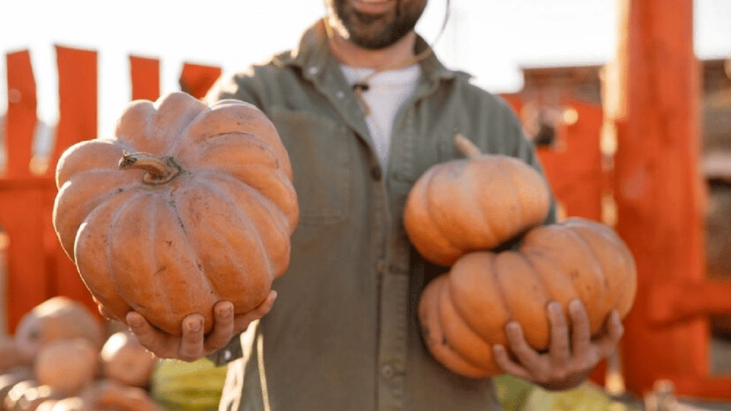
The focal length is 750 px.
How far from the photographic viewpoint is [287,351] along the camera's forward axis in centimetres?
206

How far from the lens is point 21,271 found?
4.55 meters

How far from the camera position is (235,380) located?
7.11 ft

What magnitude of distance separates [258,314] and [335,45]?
1.08 meters

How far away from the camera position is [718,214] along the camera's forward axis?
7695 mm

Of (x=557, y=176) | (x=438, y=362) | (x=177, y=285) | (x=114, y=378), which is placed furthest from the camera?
(x=557, y=176)

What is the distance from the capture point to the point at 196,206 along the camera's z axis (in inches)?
63.5

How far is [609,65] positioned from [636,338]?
1.87 meters

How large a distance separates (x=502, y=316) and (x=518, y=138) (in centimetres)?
70

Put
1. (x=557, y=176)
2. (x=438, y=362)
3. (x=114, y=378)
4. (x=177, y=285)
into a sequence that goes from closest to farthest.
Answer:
(x=177, y=285), (x=438, y=362), (x=114, y=378), (x=557, y=176)

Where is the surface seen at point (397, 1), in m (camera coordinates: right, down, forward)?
(0.10, -0.62, 2.29)

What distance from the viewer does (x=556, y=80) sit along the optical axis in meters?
11.3

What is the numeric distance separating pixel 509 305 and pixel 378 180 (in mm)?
512

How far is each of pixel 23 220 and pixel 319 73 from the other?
2.98 meters

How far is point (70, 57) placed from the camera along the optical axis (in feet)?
14.7

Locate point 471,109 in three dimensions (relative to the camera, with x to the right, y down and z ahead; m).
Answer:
(0.35, -0.31, 2.45)

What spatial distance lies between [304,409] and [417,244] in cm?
55

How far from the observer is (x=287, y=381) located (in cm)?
204

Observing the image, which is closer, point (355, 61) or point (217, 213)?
point (217, 213)

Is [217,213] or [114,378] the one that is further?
[114,378]

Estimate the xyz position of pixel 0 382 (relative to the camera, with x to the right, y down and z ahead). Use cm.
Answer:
(-199, 97, 409)

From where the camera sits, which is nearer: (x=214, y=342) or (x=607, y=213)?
(x=214, y=342)

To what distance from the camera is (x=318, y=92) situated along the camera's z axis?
7.48ft
